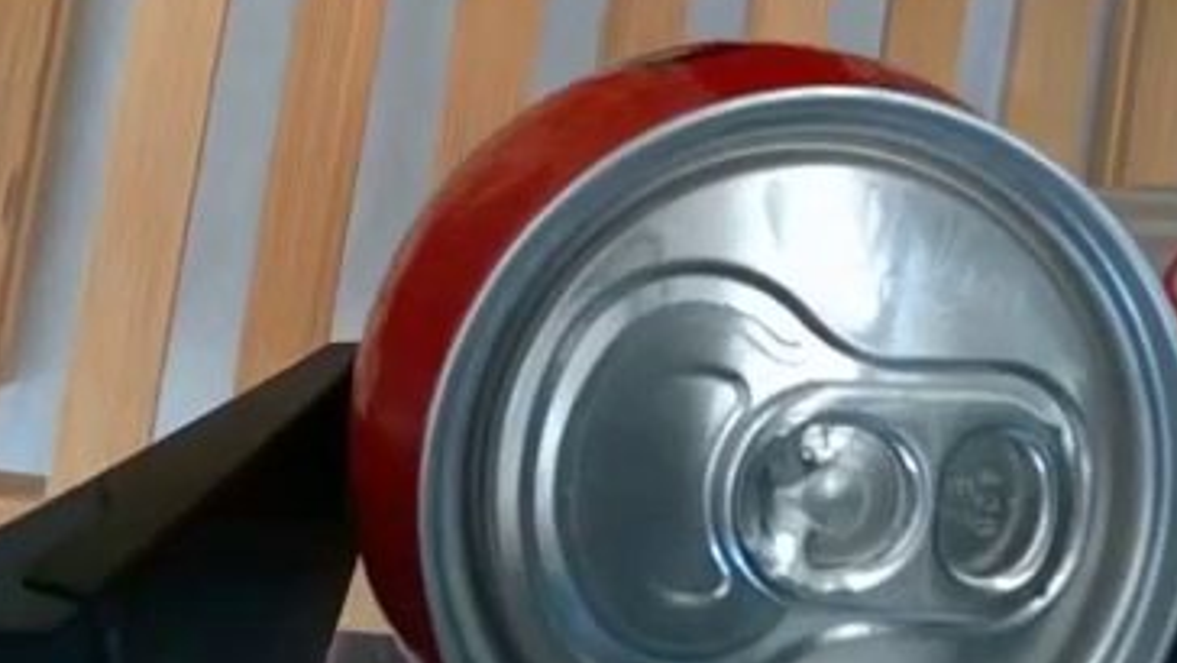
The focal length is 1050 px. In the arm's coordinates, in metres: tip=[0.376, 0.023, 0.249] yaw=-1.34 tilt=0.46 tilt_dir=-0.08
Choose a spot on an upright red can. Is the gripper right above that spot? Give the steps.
Upright red can: pixel (767, 451)
Where the gripper would land: (719, 400)
Gap right in the image ≈ -0.005 m, after correcting for the viewing angle (in raw pixels, the point is right of the landing spot)
Gap up in the image ≈ -0.001 m
Image right, in the arm's axes = (cos(yaw), sin(yaw)) = (cos(-1.34), sin(-1.34)) = (0.229, -0.973)
Image up, in the arm's axes = (-sin(yaw), cos(yaw)) = (0.973, 0.229)
Move = gap right · image right + gap up · image up = -0.005 · (0.229, -0.973) + (-0.001) · (0.973, 0.229) = (-0.002, 0.005) m
Goal = tip + move = (0.376, 0.023) + (-0.002, 0.005) = (0.374, 0.028) m
Length of the move = √((-0.002)² + 0.005²) = 0.005 m
Lined up (within 0.02 m)? 0.005 < 0.02, so yes
